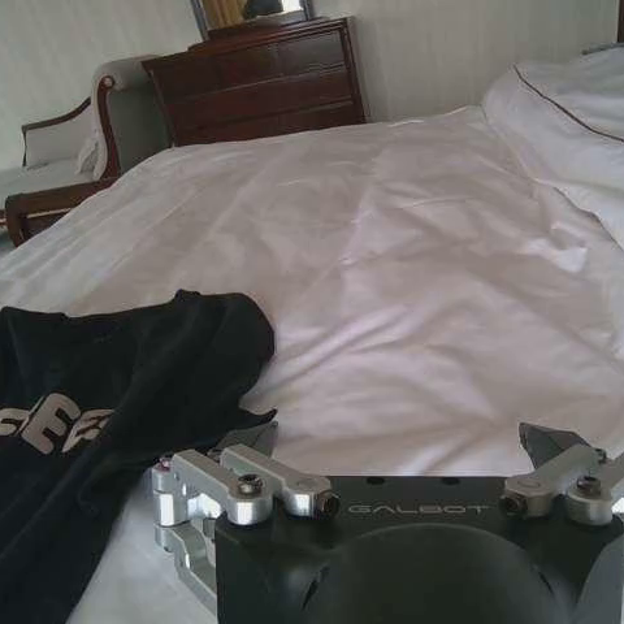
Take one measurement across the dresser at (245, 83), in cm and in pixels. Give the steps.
Actual size ≈ 113.7 cm
Endpoints: (157, 96), (355, 67)
Size in the image = √((355 − 157)² + (96 − 67)²) = 200 px
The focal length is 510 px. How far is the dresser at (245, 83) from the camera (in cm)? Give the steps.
Distance from the camera = focal length × actual size / size in the image = 510 × 113.7 / 200 = 289.9 cm
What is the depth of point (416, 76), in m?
3.198
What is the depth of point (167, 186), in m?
1.179
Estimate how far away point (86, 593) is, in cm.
33.8
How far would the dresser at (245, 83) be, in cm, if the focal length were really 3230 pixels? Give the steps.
Distance from the camera = focal length × actual size / size in the image = 3230 × 113.7 / 200 = 1836.3 cm
